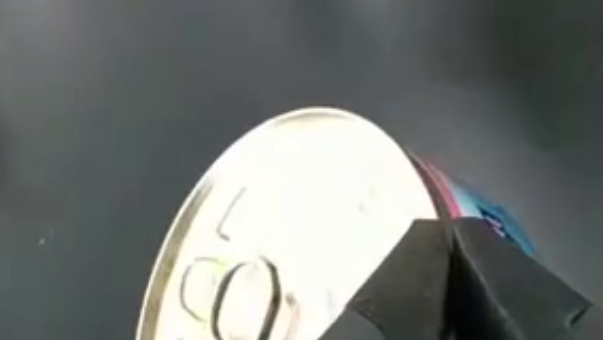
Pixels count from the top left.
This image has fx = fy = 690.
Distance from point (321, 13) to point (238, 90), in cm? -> Around 3.8 centimeters
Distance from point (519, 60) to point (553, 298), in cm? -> Around 14.3 centimeters
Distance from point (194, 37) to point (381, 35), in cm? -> Around 6.6 centimeters
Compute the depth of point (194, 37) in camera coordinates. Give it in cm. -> Around 24.3 centimeters
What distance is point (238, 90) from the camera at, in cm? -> Around 22.8 centimeters
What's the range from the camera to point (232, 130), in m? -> Around 0.221 meters
